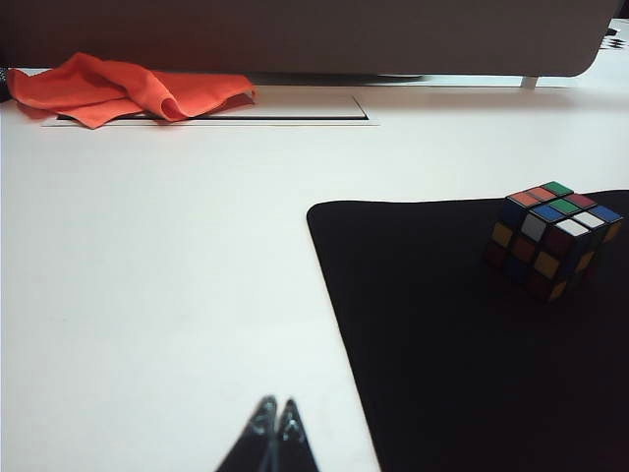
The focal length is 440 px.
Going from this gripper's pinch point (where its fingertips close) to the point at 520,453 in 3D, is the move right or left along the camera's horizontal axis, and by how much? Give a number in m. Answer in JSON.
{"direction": "right", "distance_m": 0.107}

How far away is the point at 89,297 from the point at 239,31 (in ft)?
1.48

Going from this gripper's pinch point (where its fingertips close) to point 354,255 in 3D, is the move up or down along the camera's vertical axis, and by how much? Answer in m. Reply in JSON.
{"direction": "up", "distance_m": 0.024}

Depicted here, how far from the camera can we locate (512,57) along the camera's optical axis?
27.58 inches

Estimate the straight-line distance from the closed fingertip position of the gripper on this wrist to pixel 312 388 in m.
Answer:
0.16

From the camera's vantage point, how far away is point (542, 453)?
22.4 centimetres

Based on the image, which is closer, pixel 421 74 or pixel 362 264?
pixel 362 264

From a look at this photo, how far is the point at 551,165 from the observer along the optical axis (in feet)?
1.67

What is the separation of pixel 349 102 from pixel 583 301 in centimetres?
42.3

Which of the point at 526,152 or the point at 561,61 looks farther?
the point at 561,61

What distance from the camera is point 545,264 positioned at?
0.994ft

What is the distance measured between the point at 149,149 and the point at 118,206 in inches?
4.38

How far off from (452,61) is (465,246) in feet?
1.42

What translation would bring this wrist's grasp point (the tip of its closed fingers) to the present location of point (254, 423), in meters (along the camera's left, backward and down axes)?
(0.026, -0.135, 0.058)

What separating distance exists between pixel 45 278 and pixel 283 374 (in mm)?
180

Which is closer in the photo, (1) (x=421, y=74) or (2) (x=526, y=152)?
(2) (x=526, y=152)

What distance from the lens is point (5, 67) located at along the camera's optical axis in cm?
57.2

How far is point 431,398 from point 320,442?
0.07m

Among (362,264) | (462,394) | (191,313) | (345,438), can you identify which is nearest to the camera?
(345,438)

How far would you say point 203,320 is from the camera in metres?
0.28

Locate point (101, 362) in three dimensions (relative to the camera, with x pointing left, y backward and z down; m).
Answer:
(0.125, -0.254, 0.071)

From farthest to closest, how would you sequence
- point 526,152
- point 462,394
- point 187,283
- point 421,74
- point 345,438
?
point 421,74, point 526,152, point 187,283, point 462,394, point 345,438

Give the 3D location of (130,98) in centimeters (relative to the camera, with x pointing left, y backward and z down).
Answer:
(24.0, -55.9, -17.2)

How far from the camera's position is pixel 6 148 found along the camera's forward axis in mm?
451

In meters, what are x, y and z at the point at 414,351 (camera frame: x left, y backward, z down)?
(-0.056, -0.272, 0.070)

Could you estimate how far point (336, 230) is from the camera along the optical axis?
0.37 m

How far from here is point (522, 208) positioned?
1.009ft
